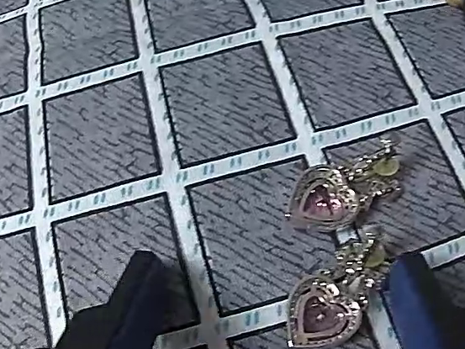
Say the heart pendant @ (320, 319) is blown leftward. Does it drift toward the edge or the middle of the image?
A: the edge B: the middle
B: the middle
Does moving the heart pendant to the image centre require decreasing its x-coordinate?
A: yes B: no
A: yes
